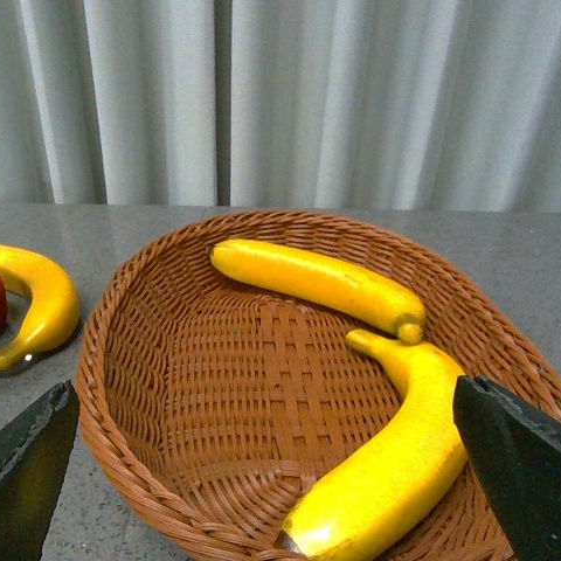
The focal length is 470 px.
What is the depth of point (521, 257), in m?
0.499
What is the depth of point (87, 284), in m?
0.452
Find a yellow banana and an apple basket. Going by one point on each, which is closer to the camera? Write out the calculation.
Yellow banana: at (334, 283), depth ≈ 36.2 cm
Apple basket: at (226, 392), depth ≈ 30.5 cm
Comparison: 30.5 < 36.2
Closer to the camera: apple basket
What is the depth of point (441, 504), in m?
0.220
